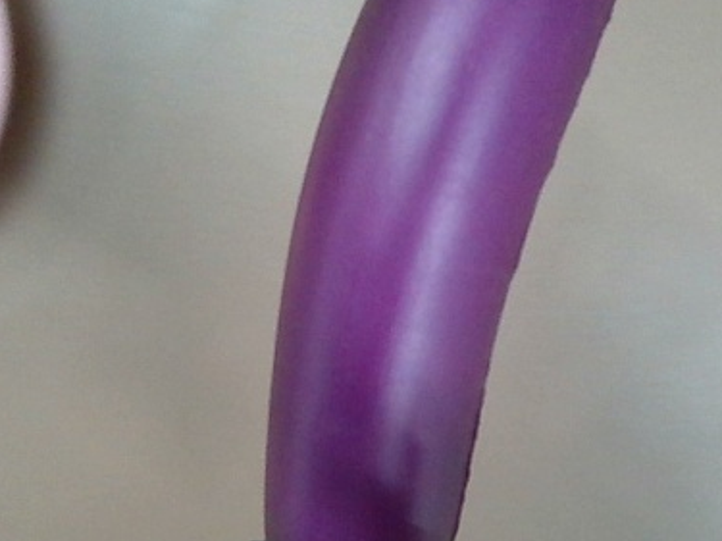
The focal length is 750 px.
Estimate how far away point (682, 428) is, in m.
0.36
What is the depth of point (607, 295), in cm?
34.6
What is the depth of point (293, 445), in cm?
12.2
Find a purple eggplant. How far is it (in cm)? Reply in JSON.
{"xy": [488, 6], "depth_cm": 9.9}
